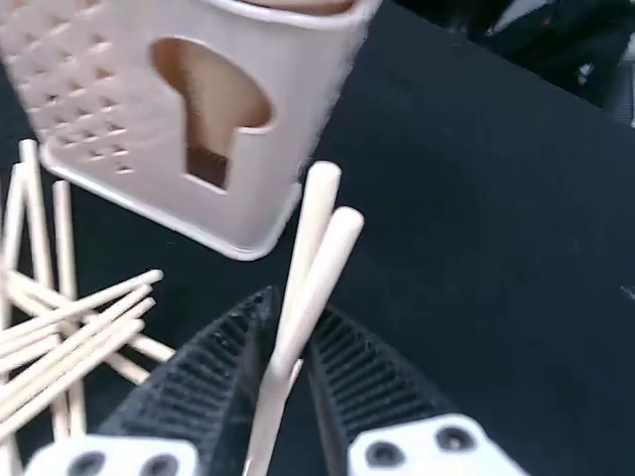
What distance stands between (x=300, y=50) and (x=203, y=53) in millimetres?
36

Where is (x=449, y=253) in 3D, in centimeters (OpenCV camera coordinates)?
(8.7, 1.4, 28.5)

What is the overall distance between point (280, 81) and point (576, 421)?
0.249m

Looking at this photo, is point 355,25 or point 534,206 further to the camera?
point 534,206

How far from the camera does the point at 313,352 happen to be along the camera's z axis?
107 millimetres

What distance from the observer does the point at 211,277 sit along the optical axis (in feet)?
0.796

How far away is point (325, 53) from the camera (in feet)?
0.459

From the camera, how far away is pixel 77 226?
23.8 cm

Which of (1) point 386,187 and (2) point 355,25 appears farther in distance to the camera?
(1) point 386,187

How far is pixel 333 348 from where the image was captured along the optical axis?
0.345 ft

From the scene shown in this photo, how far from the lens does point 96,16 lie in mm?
152

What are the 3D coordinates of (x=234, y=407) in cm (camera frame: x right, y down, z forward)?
(-1.6, 3.6, 9.4)

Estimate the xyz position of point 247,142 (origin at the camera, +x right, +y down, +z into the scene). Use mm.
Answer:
(-24, -34, 170)

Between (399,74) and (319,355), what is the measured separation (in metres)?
0.289

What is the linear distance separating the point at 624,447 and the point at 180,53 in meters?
0.306

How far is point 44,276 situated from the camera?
0.221 m

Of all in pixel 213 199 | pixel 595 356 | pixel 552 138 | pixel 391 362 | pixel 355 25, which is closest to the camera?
pixel 391 362

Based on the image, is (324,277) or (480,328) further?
(480,328)

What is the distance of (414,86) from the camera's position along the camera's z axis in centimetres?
34.2

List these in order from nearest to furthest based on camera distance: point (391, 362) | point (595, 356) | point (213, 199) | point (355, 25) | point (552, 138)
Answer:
point (391, 362) < point (355, 25) < point (213, 199) < point (595, 356) < point (552, 138)

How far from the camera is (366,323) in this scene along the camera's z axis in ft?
0.828

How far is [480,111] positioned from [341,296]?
0.634 ft

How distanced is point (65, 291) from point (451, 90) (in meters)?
0.296
